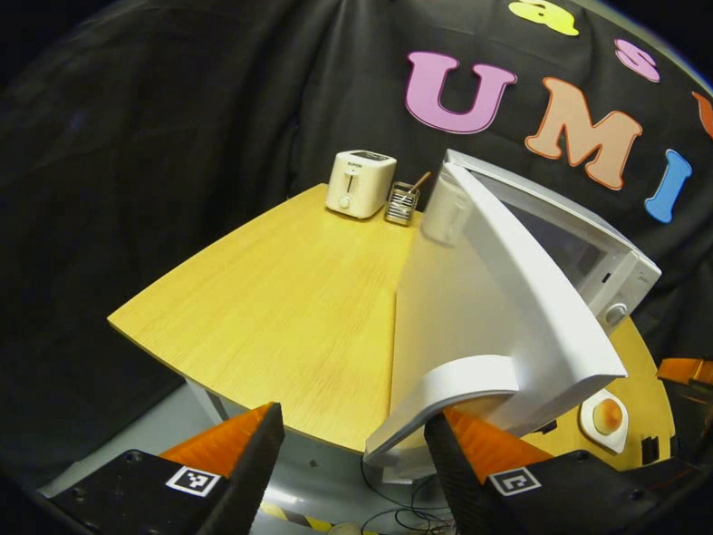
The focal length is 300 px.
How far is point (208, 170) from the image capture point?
1.950ft

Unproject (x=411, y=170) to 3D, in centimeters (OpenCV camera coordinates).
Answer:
(17.3, -35.0, 85.3)

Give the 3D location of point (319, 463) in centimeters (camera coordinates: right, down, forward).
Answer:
(-11.6, 68.5, 69.6)

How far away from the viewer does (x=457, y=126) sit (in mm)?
731

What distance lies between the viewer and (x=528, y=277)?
12.0 cm

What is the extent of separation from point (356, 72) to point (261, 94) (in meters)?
0.310

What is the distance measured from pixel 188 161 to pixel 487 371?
681 mm

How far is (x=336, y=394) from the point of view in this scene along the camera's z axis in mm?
285

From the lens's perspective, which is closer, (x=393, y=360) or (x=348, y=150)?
(x=393, y=360)

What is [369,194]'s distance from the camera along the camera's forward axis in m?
0.658

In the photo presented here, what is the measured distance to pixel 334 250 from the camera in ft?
1.789

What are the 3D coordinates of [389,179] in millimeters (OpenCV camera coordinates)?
(86, -266, 731)

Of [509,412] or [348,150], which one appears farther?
[348,150]

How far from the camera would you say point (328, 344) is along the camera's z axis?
0.347 meters

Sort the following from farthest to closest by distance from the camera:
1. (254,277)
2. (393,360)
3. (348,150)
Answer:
1. (348,150)
2. (254,277)
3. (393,360)

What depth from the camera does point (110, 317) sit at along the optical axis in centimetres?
27.5

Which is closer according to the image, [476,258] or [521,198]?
[476,258]

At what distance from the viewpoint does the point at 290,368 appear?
0.302m

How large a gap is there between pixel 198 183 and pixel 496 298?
0.674 metres

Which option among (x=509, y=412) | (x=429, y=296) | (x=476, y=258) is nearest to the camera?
(x=509, y=412)

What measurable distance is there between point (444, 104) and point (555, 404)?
0.901m

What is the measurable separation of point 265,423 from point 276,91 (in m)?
0.927

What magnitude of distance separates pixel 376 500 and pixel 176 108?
1.281m
